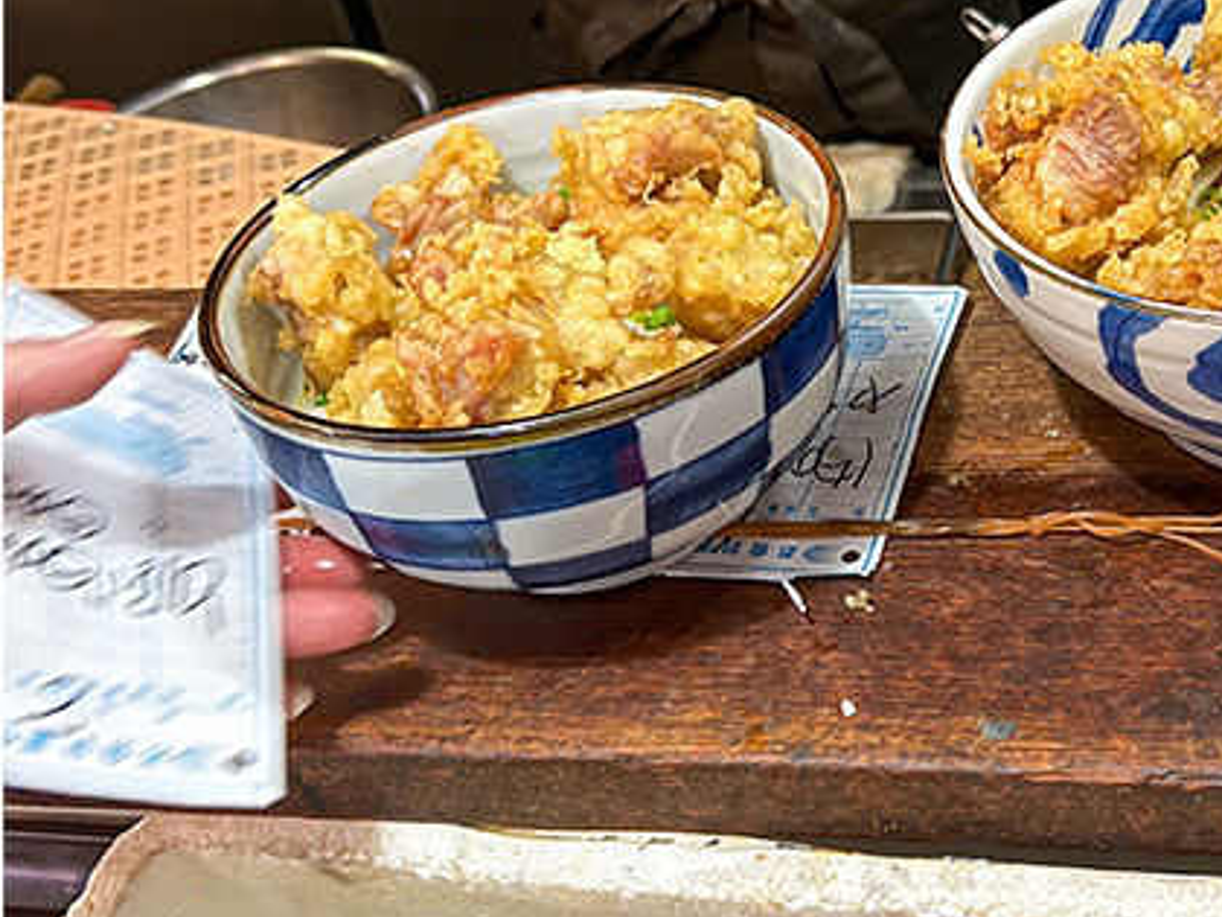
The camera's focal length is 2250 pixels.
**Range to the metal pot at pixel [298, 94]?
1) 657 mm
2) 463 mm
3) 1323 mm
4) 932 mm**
4

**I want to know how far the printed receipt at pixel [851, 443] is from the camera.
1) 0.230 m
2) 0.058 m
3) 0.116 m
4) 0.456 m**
4

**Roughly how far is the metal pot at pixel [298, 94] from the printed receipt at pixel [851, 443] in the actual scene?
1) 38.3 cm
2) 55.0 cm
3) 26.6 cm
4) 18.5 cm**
2

